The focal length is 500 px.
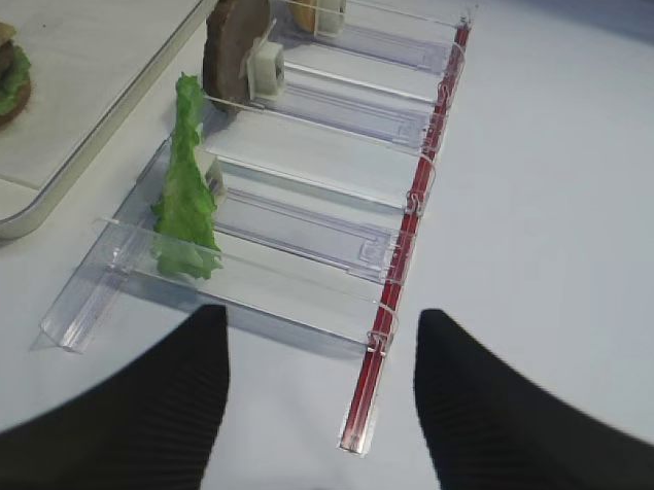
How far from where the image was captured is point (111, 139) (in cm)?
37.2

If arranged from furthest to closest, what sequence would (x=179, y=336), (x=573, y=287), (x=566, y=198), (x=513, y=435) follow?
(x=566, y=198)
(x=573, y=287)
(x=179, y=336)
(x=513, y=435)

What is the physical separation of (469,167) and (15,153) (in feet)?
1.065

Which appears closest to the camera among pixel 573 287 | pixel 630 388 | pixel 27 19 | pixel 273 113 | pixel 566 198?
pixel 630 388

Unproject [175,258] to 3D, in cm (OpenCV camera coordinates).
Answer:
(-8.8, 0.8, 29.2)

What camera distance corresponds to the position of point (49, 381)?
0.896 feet

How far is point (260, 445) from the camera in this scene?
10.33 inches

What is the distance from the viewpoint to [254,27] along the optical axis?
0.354m

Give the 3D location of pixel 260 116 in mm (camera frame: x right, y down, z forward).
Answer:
(-53, -101, 392)

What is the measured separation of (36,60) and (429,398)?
43.5cm

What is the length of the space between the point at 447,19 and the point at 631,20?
188 millimetres

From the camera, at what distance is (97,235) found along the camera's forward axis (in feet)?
1.066

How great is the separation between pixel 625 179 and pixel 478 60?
0.162m

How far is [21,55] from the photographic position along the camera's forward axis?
14.81 inches

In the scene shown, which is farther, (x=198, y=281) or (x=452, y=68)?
(x=452, y=68)

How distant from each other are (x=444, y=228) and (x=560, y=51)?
24.2 centimetres

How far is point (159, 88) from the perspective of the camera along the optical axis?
1.324 ft

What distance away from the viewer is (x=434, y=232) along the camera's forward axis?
341 millimetres

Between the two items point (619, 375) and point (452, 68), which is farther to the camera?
point (452, 68)

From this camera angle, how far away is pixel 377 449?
26.5cm

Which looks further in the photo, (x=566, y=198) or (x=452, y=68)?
(x=452, y=68)

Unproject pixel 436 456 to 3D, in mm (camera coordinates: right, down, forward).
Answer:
(23, 44, 106)

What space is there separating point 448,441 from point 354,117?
1.088 feet
